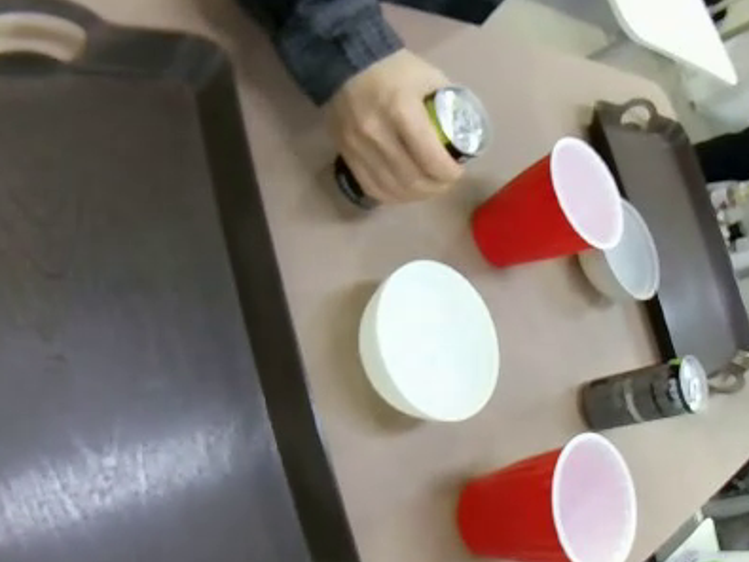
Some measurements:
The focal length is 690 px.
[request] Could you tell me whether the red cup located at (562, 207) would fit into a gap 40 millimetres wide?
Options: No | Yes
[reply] No
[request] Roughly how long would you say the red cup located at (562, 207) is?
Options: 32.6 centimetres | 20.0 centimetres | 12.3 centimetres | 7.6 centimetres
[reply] 12.3 centimetres
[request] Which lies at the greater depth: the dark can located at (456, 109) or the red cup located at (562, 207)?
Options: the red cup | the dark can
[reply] the red cup
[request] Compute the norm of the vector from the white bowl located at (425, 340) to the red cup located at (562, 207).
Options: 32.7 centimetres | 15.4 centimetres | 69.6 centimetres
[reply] 15.4 centimetres
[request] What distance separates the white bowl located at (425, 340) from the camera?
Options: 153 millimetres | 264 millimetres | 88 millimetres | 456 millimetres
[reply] 456 millimetres
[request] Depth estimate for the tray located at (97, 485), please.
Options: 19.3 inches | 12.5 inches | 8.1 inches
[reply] 12.5 inches
